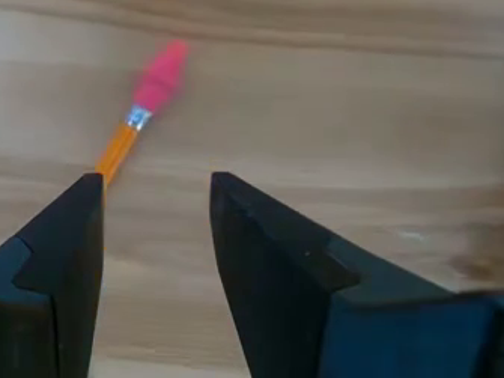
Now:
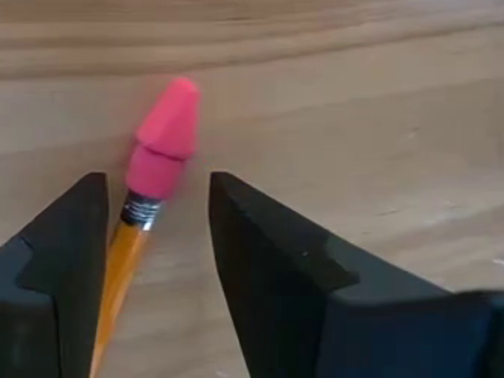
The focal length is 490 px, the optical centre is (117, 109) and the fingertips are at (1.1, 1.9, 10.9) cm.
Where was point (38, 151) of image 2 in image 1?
[84, 67]
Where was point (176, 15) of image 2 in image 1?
[189, 1]
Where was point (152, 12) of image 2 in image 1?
out of view
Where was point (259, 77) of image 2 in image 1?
[235, 51]
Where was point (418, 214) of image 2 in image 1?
[330, 179]
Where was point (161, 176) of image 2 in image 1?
[155, 97]
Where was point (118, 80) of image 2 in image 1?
[142, 33]
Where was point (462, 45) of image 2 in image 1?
[391, 62]
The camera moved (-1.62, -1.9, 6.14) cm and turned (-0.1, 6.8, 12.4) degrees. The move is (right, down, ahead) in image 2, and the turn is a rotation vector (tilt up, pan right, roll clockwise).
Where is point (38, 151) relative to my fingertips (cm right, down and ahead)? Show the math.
Same point in image 1: (84, 67)
Lens distortion: small
Corrected for the turn = (84, 67) rotated by (0.1, -6.8, -12.4) degrees = (17, 80)
Shift in y = 80 - 151 = -71 px
Pixels from centre = 80 - 109 = -29 px
Depth = (focal length × move down - pixels from centre × move ahead) / shift = (490 × (-1.9) - (-29) × 6.14) / (-71) = (-931 - (-178.06)) / (-71) = -752.94 / (-71) = 10.6 cm
Right of the camera = (x - centre x) × depth / focal length = (38 - 117) × 10.6 / 490 = -1.7 cm
Down from the camera = (y - centre y) × depth / focal length = (151 - 109) × 10.6 / 490 = 0.9 cm
Offset = (right, down, depth) - fingertips = (-1.7, 0.9, 10.6) - (1.1, 1.9, 10.9) = (-2.8, -1.0, -0.3) cm
Between the fingers? maybe
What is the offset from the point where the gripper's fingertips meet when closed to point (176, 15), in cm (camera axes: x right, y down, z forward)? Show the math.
Same point in image 1: (189, 1)
Lens distortion: small
Corrected for the turn = (189, 1) rotated by (0.1, -6.8, -12.4) degrees = (106, -6)
Shift in x = 106 - 176 = -70 px
Pixels from centre = 106 - 117 = -11 px
Depth = (focal length × move right - pixels from centre × move ahead) / shift = (490 × (-1.62) - (-11) × 6.14) / (-70) = (-793.8 - (-67.54)) / (-70) = -726.26 / (-70) = 10.4 cm
Right of the camera = (x - centre x) × depth / focal length = (176 - 117) × 10.4 / 490 = 1.3 cm
Down from the camera = (y - centre y) × depth / focal length = (15 - 109) × 10.4 / 490 = -2.0 cm
Offset = (right, down, depth) - fingertips = (1.3, -2.0, 10.4) - (1.1, 1.9, 10.9) = (0.2, -3.9, -0.5) cm
Between the fingers? no
